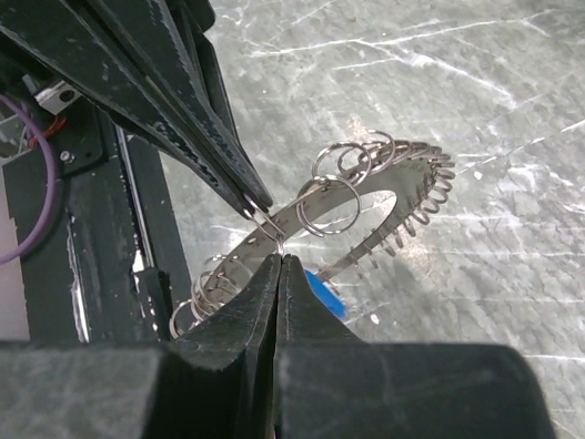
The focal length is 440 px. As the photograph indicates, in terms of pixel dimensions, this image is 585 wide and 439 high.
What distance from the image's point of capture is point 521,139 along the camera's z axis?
0.35 metres

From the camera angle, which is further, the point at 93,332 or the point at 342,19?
the point at 342,19

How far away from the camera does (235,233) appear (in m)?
0.38

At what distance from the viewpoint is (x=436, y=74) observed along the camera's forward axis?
38.4 cm

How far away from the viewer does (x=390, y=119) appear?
0.38 m

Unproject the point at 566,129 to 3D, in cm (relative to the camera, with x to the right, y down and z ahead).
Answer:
(22.1, -7.3, 34.5)

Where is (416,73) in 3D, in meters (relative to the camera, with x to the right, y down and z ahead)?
(0.112, -0.132, 0.388)

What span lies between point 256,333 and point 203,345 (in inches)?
0.44

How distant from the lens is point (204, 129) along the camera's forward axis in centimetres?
13.4

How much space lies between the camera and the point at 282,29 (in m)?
0.44

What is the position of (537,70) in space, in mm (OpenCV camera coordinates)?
(209, -127, 364)

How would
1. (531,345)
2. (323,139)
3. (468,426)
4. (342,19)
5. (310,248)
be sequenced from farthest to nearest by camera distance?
1. (342,19)
2. (323,139)
3. (310,248)
4. (531,345)
5. (468,426)

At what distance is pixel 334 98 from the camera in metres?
0.40

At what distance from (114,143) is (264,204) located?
13.29 inches

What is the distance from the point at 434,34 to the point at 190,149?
341 millimetres

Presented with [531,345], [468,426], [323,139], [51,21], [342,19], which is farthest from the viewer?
[342,19]

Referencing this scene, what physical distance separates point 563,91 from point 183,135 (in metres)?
0.35

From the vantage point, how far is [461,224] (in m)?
0.34

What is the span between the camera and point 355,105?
0.39 m

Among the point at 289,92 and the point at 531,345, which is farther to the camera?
the point at 289,92

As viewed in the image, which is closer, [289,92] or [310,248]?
[310,248]

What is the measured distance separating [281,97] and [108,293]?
239 mm

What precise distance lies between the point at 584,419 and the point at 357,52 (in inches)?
13.46
